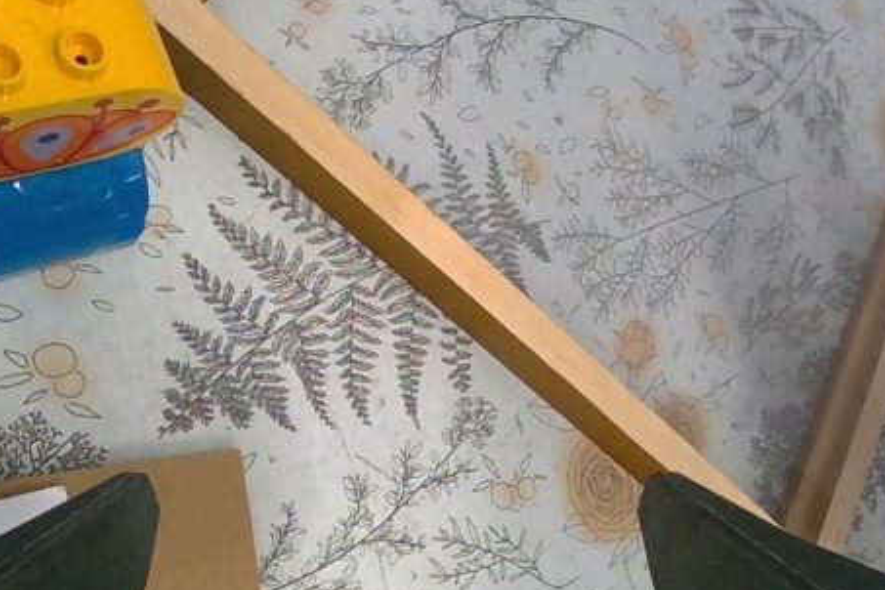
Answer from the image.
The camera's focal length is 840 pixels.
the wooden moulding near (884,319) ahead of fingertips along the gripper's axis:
19.0 cm
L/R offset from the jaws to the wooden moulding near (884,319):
right: 22.1 cm
